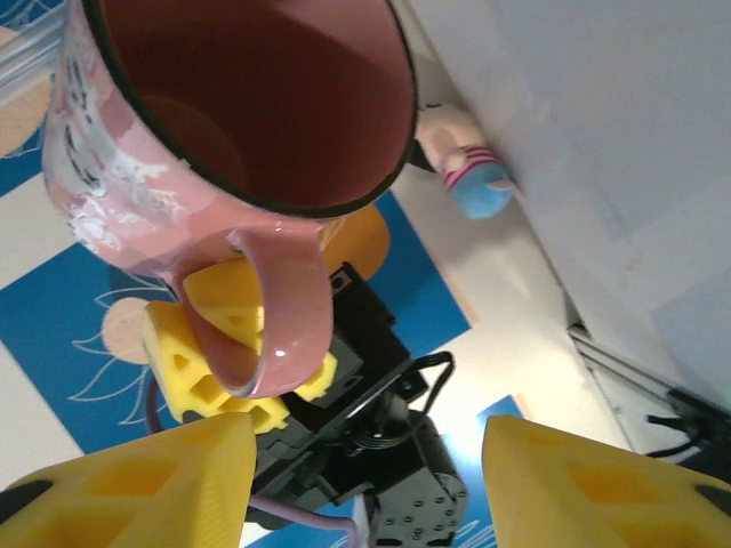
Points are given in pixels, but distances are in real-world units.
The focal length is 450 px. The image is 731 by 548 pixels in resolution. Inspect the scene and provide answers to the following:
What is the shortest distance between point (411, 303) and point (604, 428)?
37.0 cm

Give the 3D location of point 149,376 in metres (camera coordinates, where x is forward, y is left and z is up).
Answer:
(0.676, 0.324, -0.155)

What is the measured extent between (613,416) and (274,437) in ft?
2.288

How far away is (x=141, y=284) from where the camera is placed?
0.659 m

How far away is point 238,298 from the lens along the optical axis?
140 millimetres

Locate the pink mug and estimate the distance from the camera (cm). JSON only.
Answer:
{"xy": [230, 114], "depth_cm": 19.6}

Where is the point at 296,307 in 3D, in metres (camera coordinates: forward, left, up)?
(0.122, 0.018, -0.009)

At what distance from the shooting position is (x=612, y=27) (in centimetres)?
27.3

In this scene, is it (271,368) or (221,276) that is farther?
(221,276)

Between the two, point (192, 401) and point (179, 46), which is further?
point (179, 46)

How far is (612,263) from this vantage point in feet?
1.436

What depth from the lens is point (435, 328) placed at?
67.2cm

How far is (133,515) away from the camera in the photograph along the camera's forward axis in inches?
2.24

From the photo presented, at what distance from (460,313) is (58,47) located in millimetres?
670

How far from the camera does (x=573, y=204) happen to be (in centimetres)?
44.6

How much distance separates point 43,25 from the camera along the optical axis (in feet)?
1.907

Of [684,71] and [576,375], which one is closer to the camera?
[684,71]

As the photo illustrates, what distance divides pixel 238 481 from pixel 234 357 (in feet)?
0.203
